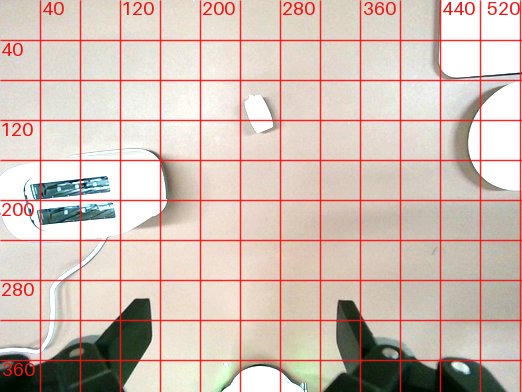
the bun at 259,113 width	39 mm
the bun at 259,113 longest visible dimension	69 mm
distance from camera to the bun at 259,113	579 mm
